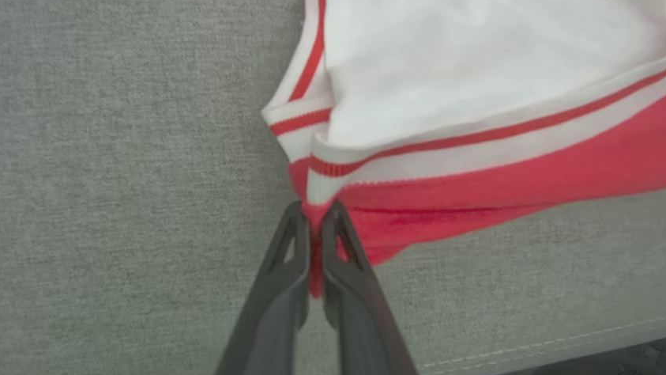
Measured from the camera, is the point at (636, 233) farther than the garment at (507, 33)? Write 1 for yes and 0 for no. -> 1
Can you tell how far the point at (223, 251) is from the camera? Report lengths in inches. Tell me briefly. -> Maybe 5 inches.
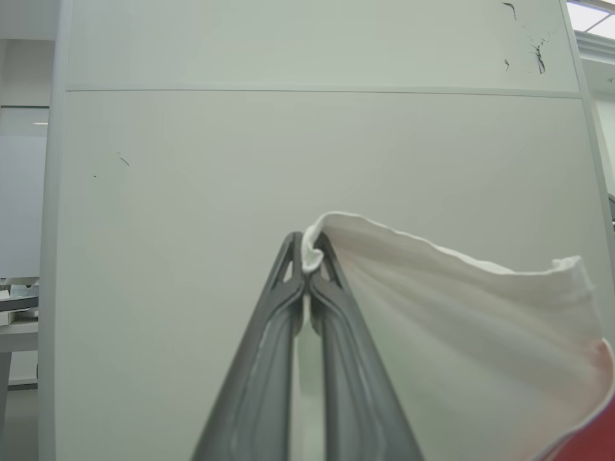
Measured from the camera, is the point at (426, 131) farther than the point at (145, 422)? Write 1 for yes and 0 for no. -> 1
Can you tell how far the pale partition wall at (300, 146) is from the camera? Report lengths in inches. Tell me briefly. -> Maybe 21 inches.
